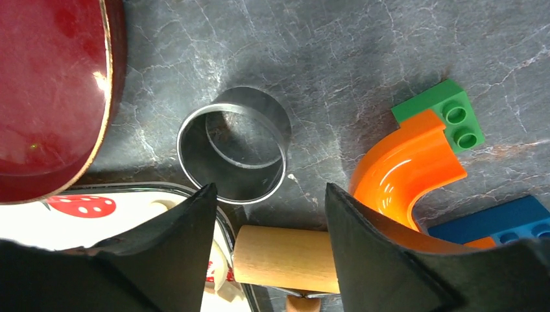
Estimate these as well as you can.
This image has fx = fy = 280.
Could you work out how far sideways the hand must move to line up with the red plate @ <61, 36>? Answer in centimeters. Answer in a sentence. The arm's lateral step to align the jaws with the red plate @ <61, 36> is 12.2 centimeters to the left.
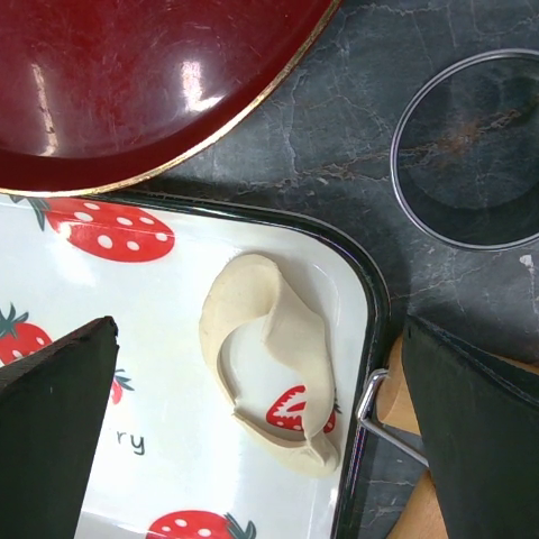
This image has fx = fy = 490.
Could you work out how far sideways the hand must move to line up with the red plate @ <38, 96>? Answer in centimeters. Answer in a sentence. The arm's lateral step to align the jaws with the red plate @ <38, 96> is 9.6 centimeters to the left.
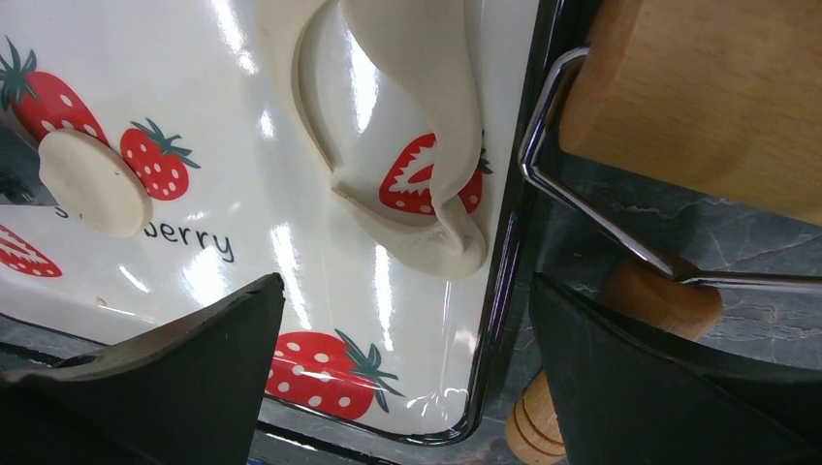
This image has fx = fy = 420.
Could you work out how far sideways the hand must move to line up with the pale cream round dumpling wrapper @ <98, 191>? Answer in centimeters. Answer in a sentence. The arm's lateral step to align the jaws with the pale cream round dumpling wrapper @ <98, 191> is 14.2 centimeters to the left.
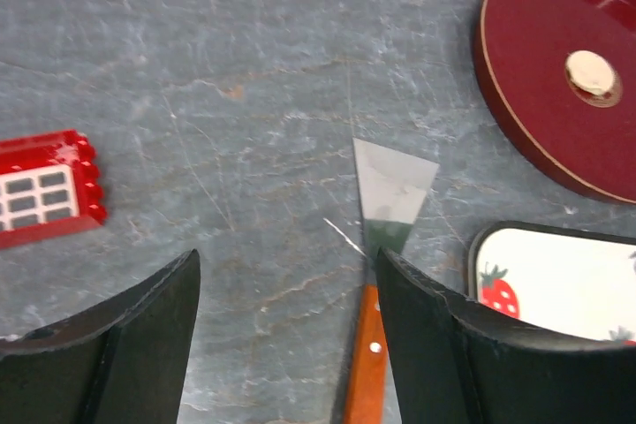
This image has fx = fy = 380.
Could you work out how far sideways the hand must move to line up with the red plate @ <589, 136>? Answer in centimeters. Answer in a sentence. The arm's lateral step to align the jaws with the red plate @ <589, 136> is 30.4 centimeters to the right.
